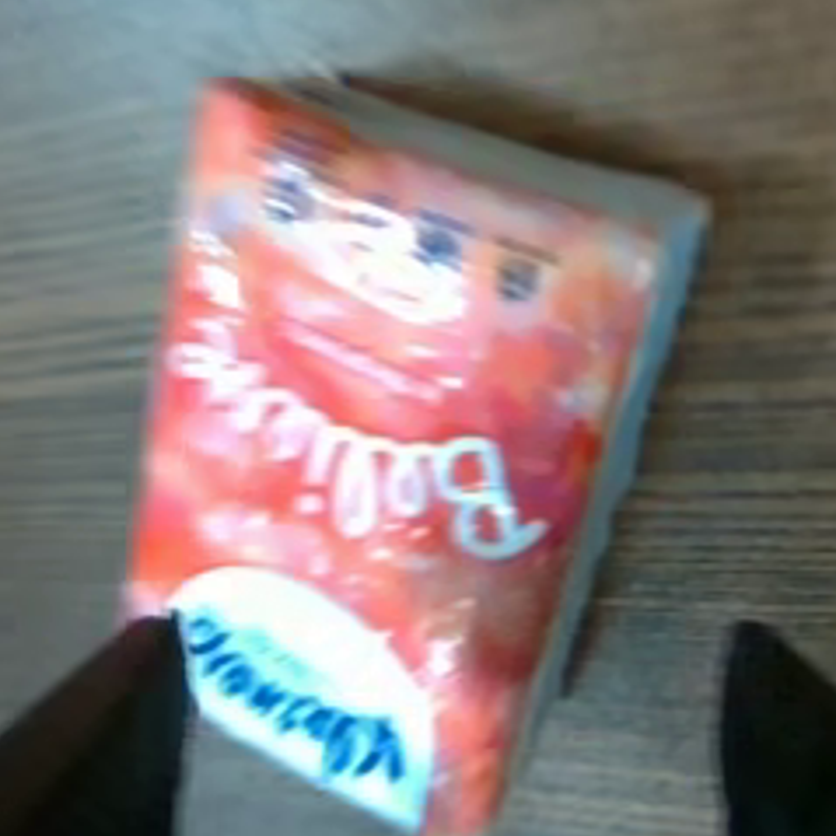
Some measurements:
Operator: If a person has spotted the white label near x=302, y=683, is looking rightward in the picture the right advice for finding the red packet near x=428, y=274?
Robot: yes
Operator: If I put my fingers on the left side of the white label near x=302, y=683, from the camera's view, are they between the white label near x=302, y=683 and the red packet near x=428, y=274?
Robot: no
